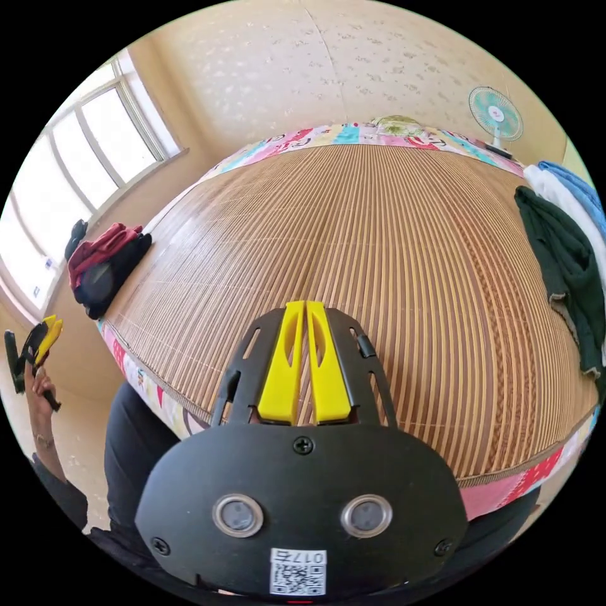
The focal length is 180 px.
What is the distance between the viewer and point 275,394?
66mm

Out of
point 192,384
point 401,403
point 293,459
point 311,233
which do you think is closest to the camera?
point 293,459

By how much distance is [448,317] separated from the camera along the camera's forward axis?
13.1 cm

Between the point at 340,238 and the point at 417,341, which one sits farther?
the point at 340,238

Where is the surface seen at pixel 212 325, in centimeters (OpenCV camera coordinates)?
(-11.0, 2.0, 19.8)

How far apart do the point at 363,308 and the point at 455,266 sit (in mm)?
127

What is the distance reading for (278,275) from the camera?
0.691ft

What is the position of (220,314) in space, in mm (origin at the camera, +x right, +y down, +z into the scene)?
(-102, 7, 204)

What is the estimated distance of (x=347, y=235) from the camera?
0.715 feet

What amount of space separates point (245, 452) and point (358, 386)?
0.163 ft

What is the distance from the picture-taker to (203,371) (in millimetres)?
169

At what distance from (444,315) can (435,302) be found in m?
0.016

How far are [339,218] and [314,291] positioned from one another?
0.447ft

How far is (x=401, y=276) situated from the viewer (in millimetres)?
167

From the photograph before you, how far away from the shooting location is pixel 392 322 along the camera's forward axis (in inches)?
5.74

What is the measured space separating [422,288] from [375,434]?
156 millimetres

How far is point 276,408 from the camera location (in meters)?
0.062

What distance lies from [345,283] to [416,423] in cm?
14.3

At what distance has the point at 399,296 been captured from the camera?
157mm

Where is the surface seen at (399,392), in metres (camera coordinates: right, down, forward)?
(0.074, 0.064, 0.116)

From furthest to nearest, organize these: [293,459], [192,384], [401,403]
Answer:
[192,384]
[401,403]
[293,459]

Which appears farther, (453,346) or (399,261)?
(399,261)

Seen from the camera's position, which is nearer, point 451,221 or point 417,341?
point 417,341
